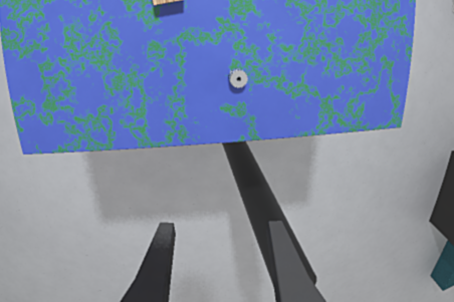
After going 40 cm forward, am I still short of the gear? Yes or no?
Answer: No
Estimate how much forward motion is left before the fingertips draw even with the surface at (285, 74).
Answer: 31.6 cm
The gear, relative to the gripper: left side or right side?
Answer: Right
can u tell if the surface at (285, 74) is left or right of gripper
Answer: Right
